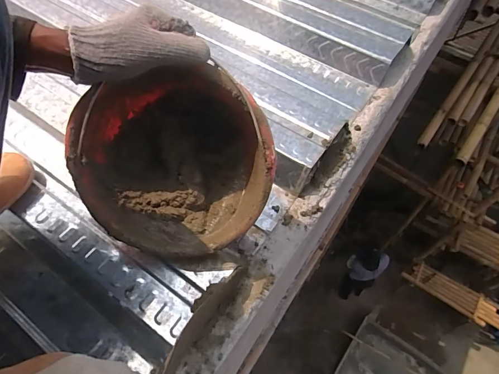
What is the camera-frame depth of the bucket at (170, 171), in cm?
47.2
